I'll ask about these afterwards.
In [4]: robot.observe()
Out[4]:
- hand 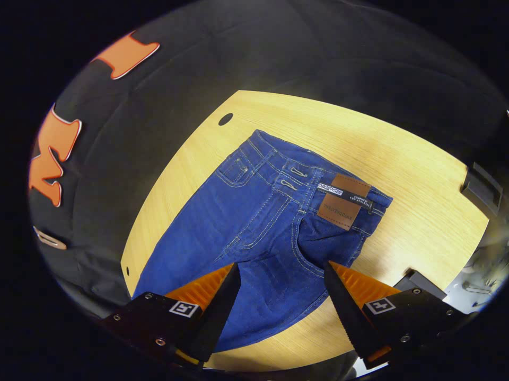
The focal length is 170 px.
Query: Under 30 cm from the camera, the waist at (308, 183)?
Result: yes
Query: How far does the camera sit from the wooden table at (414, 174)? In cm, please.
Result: 14.9 cm
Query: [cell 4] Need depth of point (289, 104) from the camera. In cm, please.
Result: 34.7 cm
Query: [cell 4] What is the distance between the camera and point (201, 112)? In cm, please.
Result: 53.9 cm
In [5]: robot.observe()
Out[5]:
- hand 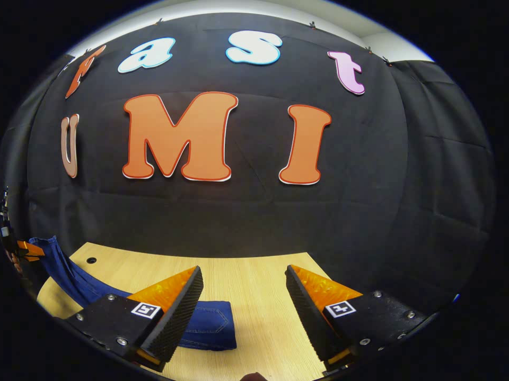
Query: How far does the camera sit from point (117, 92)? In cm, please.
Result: 33.0 cm
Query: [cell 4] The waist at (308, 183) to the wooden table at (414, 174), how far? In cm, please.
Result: 15.0 cm
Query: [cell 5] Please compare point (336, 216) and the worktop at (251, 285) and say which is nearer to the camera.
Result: the worktop at (251, 285)
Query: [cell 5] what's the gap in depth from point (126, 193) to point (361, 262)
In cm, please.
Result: 22.4 cm
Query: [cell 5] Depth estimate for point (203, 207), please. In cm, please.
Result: 55.0 cm
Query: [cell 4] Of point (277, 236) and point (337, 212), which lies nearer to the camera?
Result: point (337, 212)
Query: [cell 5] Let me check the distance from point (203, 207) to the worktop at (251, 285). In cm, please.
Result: 35.5 cm
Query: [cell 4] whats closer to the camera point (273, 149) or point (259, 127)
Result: point (273, 149)
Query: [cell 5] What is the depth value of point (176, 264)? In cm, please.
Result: 57.0 cm
